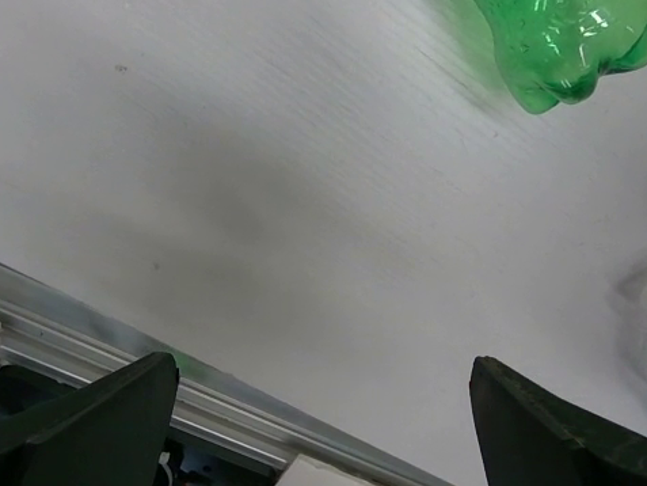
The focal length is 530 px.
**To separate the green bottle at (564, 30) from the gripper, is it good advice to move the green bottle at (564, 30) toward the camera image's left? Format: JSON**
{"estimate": "no"}

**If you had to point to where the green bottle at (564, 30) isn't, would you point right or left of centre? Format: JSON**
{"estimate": "left"}

